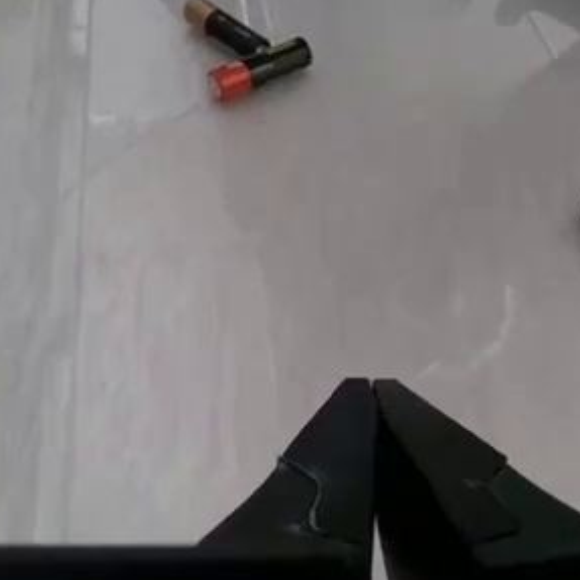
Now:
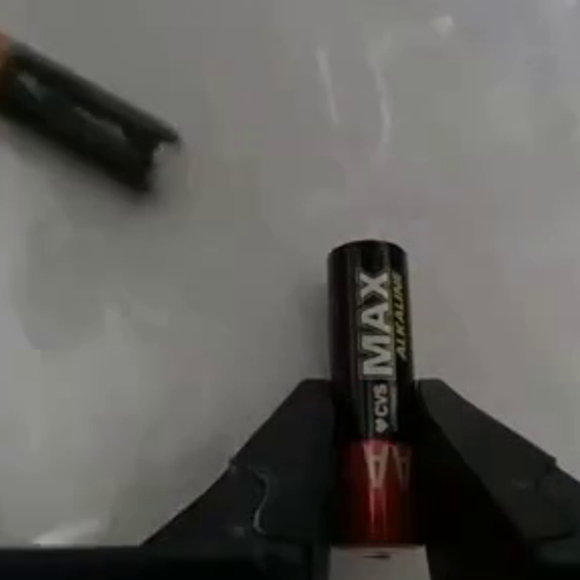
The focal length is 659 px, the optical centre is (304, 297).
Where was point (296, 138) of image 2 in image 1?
[321, 61]
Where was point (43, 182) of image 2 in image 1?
[214, 56]
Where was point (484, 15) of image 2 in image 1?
[425, 36]
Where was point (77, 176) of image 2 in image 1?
[228, 57]
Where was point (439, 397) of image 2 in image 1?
on the gripper
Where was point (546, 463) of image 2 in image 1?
on the gripper
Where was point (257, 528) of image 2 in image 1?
on the gripper
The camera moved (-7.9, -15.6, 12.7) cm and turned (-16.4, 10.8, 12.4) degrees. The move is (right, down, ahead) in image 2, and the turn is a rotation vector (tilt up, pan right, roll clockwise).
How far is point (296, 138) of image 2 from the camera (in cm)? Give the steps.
In image 1: (321, 61)
Lens distortion: small
Corrected for the turn = (321, 61) rotated by (16.4, -10.8, -12.4) degrees = (104, -174)
Disparity in y = -174 - 138 = -312 px
Pixels from centre = -174 - 297 = -471 px
Depth = (focal length * move down - pixels from centre * move ahead) / disparity = (659 * (-15.6) - (-471) * 12.7) / (-312) = (-10280.4 - (-5981.7)) / (-312) = -4298.7 / (-312) = 13.8 cm
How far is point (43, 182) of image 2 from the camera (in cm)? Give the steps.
In image 1: (214, 56)
Lens distortion: small
Corrected for the turn = (214, 56) rotated by (16.4, -10.8, -12.4) degrees = (-31, -164)
Disparity in y = -164 - 182 = -346 px
Pixels from centre = -164 - 297 = -461 px
Depth = (focal length * move down - pixels from centre * move ahead) / disparity = (659 * (-15.6) - (-461) * 12.7) / (-346) = (-10280.4 - (-5854.7)) / (-346) = -4425.7 / (-346) = 12.8 cm
